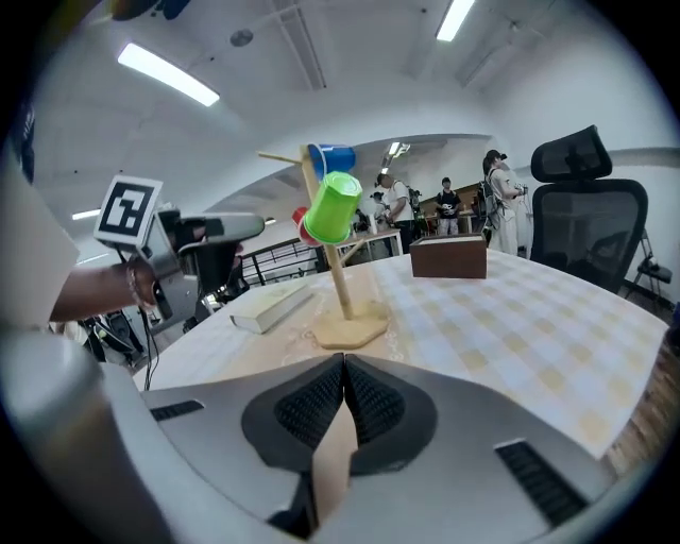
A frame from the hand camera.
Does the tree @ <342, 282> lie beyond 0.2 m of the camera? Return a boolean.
true
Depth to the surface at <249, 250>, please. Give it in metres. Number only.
4.923
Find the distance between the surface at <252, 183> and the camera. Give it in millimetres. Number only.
2509
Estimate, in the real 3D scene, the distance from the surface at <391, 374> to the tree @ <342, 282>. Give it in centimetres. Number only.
22.8
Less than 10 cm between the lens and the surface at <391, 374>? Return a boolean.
true
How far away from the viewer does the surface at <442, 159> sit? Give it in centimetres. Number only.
343.4
